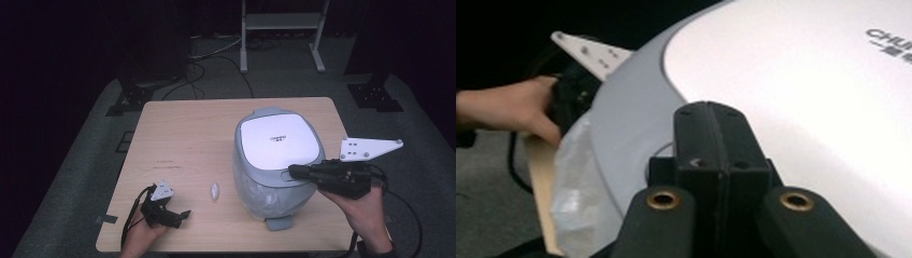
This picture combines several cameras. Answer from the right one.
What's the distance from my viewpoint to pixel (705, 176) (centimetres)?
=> The camera is 8.0 cm from pixel (705, 176).
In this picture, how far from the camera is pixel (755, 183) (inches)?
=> Maybe 3.2 in.
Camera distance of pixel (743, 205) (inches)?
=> Estimated at 3.2 in.
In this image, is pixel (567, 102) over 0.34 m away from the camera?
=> Yes.
